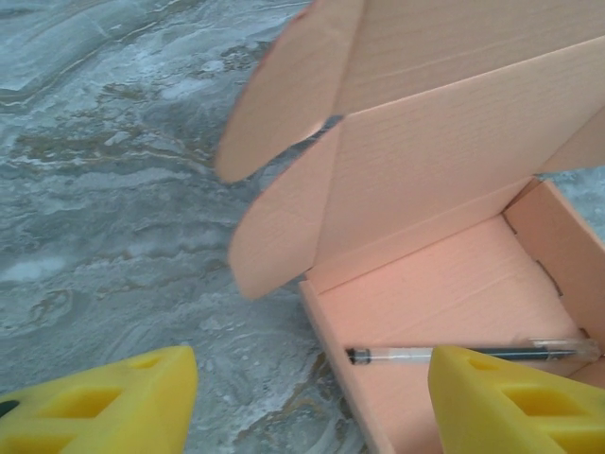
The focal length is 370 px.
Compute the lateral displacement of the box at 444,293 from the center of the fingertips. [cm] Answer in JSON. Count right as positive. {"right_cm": 8.0}
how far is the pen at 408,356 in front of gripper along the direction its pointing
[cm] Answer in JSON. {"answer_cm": 8.4}
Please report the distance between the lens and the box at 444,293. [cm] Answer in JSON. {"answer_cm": 22.1}
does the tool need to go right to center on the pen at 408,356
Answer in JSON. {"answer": true}
